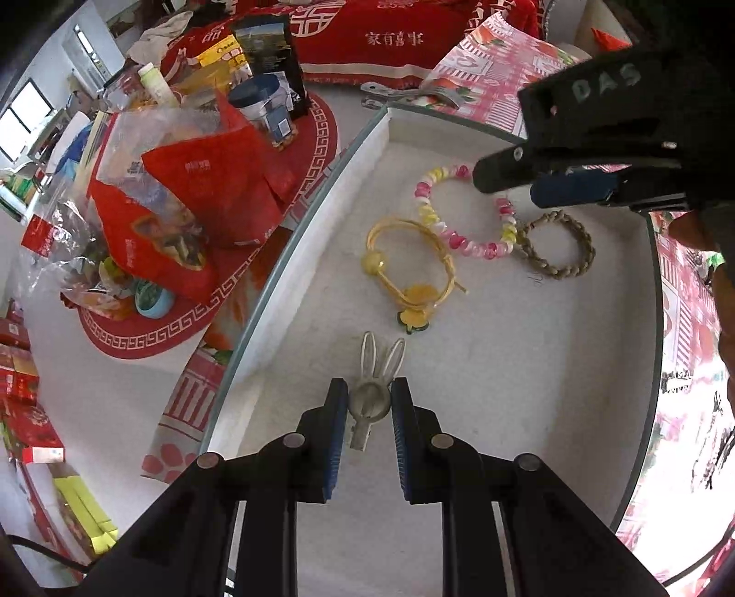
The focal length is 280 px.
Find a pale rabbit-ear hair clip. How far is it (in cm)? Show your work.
Position in the image: (370, 395)
Edges: (358, 450), (381, 355)
Apparent size = sqrt((381 - 358)^2 + (450 - 355)^2) = 98 px
Actual size: about 4.7 cm
Distance from the camera = focal length * actual size / apparent size = 280 * 4.7 / 98 = 13.4 cm
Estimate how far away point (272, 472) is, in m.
0.06
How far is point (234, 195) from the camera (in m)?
0.29
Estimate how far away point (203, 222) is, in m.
0.33
